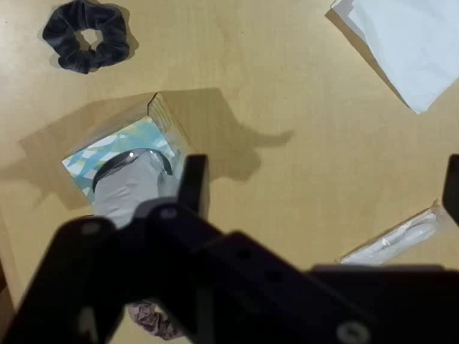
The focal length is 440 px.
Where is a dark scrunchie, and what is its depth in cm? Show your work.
Position in the image: (78, 15)
Edge pixels: (51, 46), (124, 21)
Span in pixels = sqrt((124 - 51)**2 + (46 - 21)**2) = 77 px
Real span ~ 9.7 cm
Depth = focal length * real span / span in pixels = 440 * 9.7 / 77 = 55.4 cm
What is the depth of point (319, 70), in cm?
61.7
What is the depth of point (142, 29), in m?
0.575
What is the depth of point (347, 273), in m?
0.094
